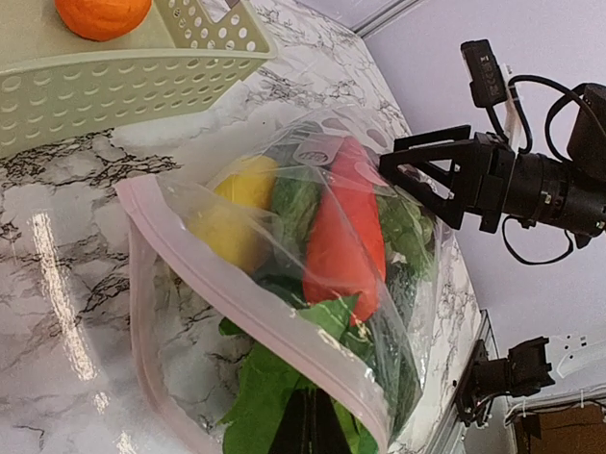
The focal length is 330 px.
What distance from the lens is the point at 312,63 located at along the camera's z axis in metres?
0.432

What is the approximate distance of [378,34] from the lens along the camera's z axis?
683mm

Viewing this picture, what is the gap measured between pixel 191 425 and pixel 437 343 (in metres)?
0.370

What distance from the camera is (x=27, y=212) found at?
0.447 ft

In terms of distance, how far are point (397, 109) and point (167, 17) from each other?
1.688ft

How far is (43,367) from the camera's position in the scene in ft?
0.388

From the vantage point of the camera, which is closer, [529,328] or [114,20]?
[114,20]

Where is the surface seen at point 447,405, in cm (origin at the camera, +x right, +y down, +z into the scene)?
(21.2, 26.1, 39.4)

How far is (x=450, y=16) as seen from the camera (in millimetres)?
571

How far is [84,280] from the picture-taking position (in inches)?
5.95

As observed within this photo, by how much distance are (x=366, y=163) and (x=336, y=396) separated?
7.27 inches

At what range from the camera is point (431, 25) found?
0.603m

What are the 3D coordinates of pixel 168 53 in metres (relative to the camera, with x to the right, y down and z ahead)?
(-0.068, -0.088, 0.139)

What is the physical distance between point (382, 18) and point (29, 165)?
0.760 meters

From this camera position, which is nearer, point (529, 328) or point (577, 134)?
point (577, 134)

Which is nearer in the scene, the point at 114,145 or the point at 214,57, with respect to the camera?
the point at 214,57

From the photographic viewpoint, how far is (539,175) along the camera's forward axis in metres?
0.204

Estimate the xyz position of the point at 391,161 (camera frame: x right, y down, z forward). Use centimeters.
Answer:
(6.9, -5.1, 24.2)

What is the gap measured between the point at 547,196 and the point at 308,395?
23.5 centimetres

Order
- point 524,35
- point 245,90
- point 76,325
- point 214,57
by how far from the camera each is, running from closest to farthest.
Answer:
point 76,325, point 214,57, point 245,90, point 524,35

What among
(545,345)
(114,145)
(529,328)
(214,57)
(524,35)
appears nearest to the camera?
(214,57)

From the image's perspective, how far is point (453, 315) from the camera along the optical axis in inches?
19.57

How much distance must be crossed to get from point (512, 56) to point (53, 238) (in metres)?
0.773
